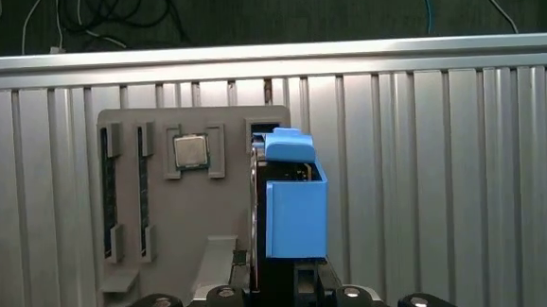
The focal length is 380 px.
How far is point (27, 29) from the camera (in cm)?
126.6
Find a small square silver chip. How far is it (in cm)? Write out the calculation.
Position in the image: (190, 146)
Opposite edges: (189, 134), (193, 168)
Size in the image = sqrt((193 - 189)^2 + (168 - 134)^2) = 34 px
Physical size ≈ 3.6 cm
Distance from the camera = focal length * physical size / size in the image = 380 * 3.6 / 34 = 40.2 cm
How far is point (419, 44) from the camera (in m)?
0.418
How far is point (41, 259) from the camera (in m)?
0.415
